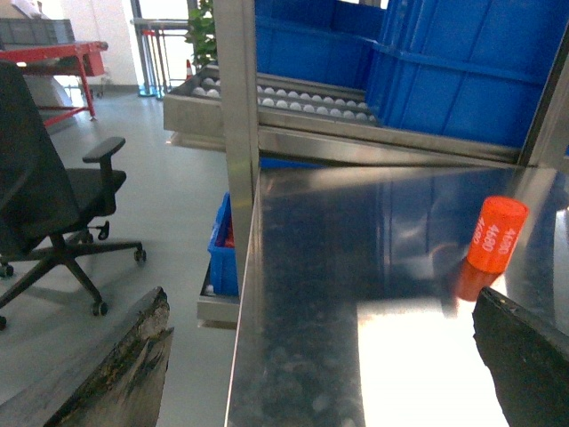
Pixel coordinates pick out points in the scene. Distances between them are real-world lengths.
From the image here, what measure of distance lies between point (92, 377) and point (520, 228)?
456mm

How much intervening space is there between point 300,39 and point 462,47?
1.876ft

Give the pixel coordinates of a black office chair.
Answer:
(53,205)

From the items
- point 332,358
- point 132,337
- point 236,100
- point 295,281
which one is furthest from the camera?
point 236,100

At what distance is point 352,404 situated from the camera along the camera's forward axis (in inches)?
10.89

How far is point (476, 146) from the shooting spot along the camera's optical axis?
77.3cm

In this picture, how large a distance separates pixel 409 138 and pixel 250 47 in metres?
0.38

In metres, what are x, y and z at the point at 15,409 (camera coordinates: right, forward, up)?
(-0.046, 0.060, -0.031)

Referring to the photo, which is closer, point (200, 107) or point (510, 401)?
point (510, 401)

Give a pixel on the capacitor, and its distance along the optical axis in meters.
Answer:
[496,233], 0.414 meters

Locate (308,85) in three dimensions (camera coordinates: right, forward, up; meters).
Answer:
(0.054, 1.147, 0.436)

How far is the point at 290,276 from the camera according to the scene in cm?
41.8

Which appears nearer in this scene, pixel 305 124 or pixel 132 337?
pixel 132 337

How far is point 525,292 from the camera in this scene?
411 millimetres

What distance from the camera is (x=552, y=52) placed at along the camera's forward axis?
0.71 m

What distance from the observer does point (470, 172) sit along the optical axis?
0.73 metres

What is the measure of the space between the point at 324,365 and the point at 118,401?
0.26 meters

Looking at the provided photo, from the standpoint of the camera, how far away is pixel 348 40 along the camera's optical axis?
113.8cm

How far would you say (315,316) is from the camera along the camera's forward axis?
0.36 m
